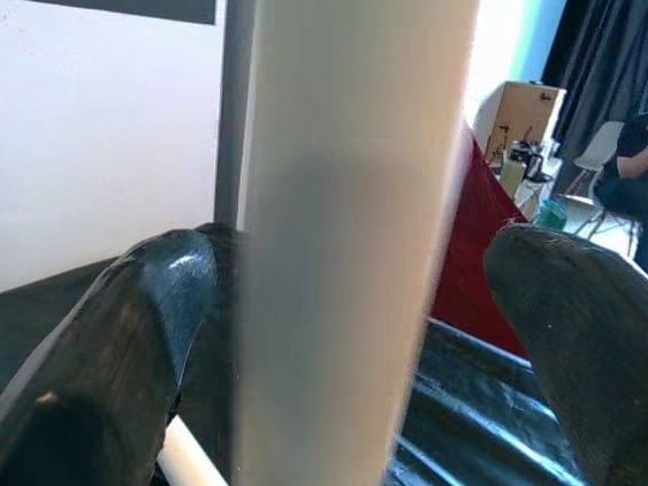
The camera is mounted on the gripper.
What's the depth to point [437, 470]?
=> approx. 465mm
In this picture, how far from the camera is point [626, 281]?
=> approx. 71mm
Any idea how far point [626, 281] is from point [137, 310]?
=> approx. 73mm
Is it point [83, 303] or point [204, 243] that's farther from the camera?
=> point [204, 243]
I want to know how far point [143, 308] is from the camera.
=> approx. 70mm
